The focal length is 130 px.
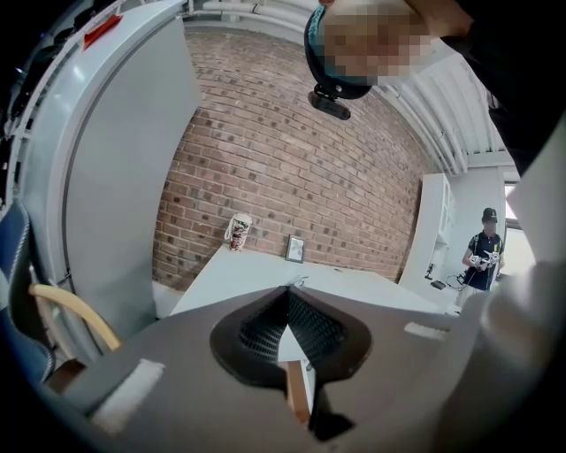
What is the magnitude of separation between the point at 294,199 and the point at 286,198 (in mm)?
47

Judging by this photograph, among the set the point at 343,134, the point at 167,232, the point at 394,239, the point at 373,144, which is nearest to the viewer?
the point at 167,232

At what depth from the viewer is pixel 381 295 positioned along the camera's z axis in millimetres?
553

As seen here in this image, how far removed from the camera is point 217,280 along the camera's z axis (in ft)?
1.136

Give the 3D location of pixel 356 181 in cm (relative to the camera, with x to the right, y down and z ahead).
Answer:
(50.5, -29.9, 85.9)

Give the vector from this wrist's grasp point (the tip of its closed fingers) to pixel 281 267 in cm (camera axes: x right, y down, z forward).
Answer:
(-2.5, 15.1, 50.2)

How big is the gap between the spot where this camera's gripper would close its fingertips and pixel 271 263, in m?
0.540

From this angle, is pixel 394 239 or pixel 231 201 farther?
pixel 394 239

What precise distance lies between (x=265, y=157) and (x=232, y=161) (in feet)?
0.596

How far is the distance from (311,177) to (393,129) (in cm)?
112.2

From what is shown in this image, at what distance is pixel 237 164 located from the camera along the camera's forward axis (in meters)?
0.652

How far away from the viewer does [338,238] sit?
87.1cm

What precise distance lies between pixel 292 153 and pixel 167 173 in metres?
0.704

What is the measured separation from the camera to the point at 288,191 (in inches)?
29.25

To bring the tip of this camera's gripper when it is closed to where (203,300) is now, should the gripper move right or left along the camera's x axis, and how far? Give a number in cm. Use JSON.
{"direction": "left", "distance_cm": 19.1}

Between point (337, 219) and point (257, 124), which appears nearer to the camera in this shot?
point (257, 124)

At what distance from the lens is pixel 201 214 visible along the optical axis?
2.089 ft

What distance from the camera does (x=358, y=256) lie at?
947 mm

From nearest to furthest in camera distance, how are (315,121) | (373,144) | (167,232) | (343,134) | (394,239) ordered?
(167,232), (315,121), (343,134), (373,144), (394,239)

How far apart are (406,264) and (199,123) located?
2.068 m

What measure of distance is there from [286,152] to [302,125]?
226 millimetres

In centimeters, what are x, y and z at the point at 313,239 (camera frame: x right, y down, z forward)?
(17.6, 9.5, 82.2)

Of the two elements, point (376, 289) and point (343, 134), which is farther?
point (343, 134)

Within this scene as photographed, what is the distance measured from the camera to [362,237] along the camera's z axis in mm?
932

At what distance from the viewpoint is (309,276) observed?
1.947ft

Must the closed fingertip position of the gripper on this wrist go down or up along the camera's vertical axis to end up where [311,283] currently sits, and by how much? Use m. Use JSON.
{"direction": "down", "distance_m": 0.195}

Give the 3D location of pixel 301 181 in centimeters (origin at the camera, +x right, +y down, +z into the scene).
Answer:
(9.2, -24.5, 75.4)
